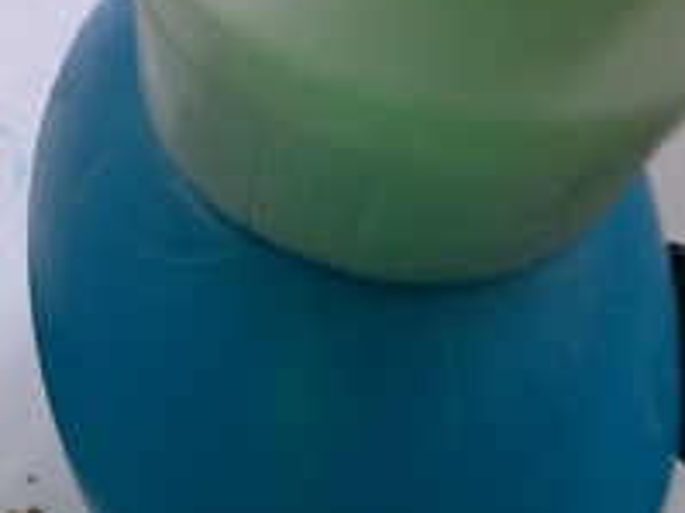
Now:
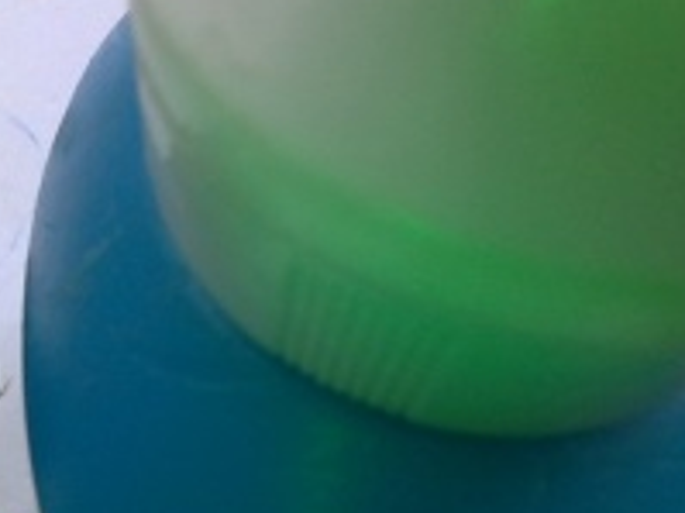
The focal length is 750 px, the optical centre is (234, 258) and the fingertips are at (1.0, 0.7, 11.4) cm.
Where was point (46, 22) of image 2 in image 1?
[18, 21]
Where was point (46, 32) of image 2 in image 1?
[18, 31]
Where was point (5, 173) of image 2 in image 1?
out of view
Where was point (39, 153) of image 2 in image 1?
[14, 146]
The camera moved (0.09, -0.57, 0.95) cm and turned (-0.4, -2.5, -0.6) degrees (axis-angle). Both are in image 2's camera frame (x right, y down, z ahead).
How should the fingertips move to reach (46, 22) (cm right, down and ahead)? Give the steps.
In image 1: (18, 21)
Lens distortion: small
Corrected for the turn = (18, 21) rotated by (0.4, 2.5, 0.6) degrees = (55, 16)
Shift in x = 55 - 46 = 9 px, too small to triangulate
Estimated depth ≈ 29.1 cm
Right of the camera = (x - centre x) · depth / focal length = (46 - 234) · 29.1 / 750 = -7.3 cm
Down from the camera = (y - centre y) · depth / focal length = (22 - 258) · 29.1 / 750 = -9.2 cm
Offset = (right, down, depth) - fingertips = (-7.3, -9.2, 29.1) - (1.0, 0.7, 11.4) = (-8.3, -9.9, 17.7) cm
Is that point where the fingertips would close? no
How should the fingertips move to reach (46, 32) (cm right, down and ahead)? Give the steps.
In image 1: (18, 31)
Lens distortion: small
Corrected for the turn = (18, 31) rotated by (0.4, 2.5, 0.6) degrees = (55, 26)
Shift in x = 55 - 46 = 9 px, too small to triangulate
Estimated depth ≈ 28.8 cm
Right of the camera = (x - centre x) · depth / focal length = (46 - 234) · 28.8 / 750 = -7.2 cm
Down from the camera = (y - centre y) · depth / focal length = (32 - 258) · 28.8 / 750 = -8.7 cm
Offset = (right, down, depth) - fingertips = (-7.2, -8.7, 28.8) - (1.0, 0.7, 11.4) = (-8.2, -9.4, 17.4) cm
Is that point where the fingertips would close? no
